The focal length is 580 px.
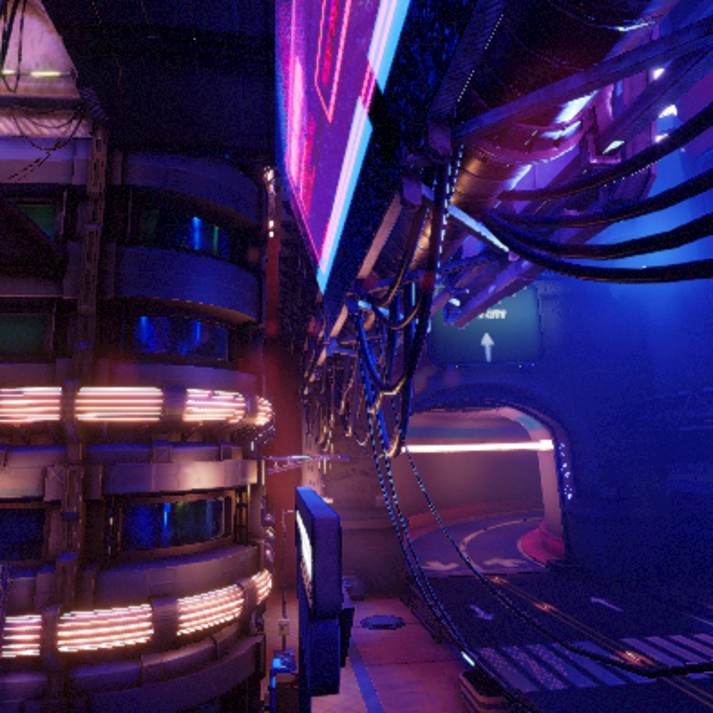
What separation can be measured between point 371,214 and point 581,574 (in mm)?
37822

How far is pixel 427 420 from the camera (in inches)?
2443

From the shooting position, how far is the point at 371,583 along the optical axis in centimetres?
3450

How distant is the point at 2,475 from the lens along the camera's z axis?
43.2ft

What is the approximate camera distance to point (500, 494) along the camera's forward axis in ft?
252

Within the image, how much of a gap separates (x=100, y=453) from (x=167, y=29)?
30.6ft

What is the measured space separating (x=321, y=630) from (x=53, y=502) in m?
9.92

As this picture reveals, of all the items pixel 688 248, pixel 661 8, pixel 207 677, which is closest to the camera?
pixel 661 8

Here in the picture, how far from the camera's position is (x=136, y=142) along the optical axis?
46.5 ft

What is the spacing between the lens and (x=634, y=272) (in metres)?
4.58

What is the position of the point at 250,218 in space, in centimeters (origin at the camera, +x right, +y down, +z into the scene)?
(-324, -427, 1719)

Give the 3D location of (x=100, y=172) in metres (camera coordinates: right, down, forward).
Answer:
(-6.55, -4.73, 14.22)

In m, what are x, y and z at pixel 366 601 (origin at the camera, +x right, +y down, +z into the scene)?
(0.46, 12.99, 32.45)

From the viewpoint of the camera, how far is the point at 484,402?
43.2m

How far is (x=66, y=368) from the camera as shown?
13566mm

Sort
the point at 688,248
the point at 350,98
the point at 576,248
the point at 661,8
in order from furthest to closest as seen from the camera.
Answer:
the point at 688,248 > the point at 350,98 > the point at 576,248 > the point at 661,8

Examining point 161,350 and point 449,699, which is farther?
point 449,699

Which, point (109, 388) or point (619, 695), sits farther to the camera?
point (619, 695)

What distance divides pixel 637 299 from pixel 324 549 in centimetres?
3720

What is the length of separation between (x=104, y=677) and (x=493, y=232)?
40.9 ft

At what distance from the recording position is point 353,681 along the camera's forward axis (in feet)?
70.4

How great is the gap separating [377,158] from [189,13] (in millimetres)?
6150

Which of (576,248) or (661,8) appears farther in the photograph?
(576,248)
